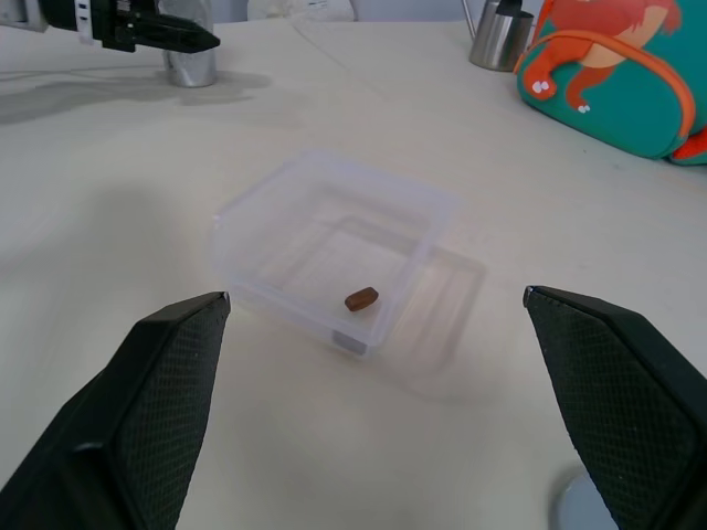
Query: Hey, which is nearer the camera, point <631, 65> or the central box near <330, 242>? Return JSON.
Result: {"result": "central box near <330, 242>"}
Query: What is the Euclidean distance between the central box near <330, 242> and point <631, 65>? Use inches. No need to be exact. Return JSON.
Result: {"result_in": 14}
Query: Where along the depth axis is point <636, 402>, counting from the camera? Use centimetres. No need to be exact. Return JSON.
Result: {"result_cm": 7}
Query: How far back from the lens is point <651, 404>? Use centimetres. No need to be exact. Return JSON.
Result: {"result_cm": 6}
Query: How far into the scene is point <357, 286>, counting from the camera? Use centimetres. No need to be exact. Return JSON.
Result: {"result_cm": 25}
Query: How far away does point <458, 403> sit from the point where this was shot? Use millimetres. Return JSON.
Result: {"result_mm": 195}
